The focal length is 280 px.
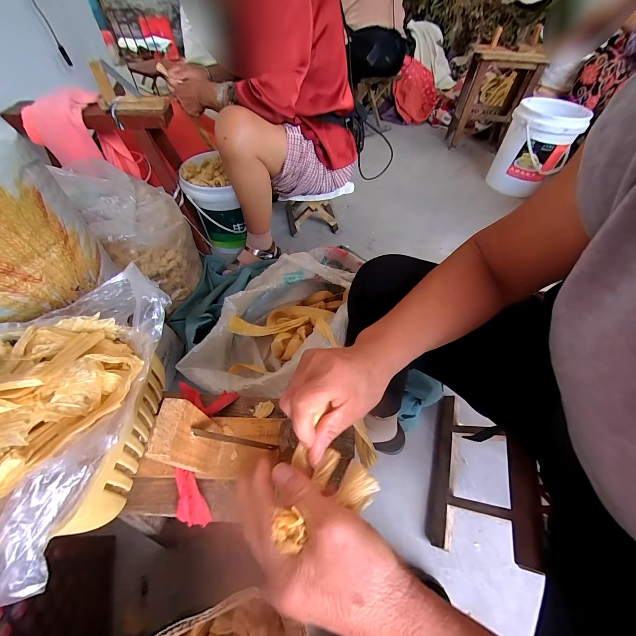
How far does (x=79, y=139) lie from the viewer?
2.387 ft

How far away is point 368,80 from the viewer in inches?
59.76

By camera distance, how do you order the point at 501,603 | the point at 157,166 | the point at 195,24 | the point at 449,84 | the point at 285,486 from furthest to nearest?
the point at 449,84 → the point at 195,24 → the point at 157,166 → the point at 501,603 → the point at 285,486

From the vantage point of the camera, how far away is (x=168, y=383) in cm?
65.4

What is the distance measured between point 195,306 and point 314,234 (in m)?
0.547

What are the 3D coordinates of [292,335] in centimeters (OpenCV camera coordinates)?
(-5.0, 3.5, 54.6)

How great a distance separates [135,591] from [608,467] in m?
0.711

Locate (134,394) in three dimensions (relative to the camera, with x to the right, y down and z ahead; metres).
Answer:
(-0.160, 0.067, 0.240)

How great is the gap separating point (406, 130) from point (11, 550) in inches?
89.62

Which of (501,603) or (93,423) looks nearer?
(93,423)

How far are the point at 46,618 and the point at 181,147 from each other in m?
1.229

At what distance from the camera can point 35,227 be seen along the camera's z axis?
0.348 m

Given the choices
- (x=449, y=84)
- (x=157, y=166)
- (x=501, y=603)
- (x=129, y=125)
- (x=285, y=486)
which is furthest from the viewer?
(x=449, y=84)

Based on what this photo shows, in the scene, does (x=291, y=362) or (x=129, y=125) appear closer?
(x=291, y=362)

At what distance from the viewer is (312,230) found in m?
1.109

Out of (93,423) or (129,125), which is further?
(129,125)

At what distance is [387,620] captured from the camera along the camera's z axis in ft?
0.510

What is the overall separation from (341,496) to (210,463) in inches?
5.29

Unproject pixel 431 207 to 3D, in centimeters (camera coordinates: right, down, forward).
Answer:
(53.0, -51.5, 128.2)

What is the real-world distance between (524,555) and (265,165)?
2.892 ft

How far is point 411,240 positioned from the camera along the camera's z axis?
43.91 inches

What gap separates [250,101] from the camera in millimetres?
642

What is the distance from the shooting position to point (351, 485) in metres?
0.213
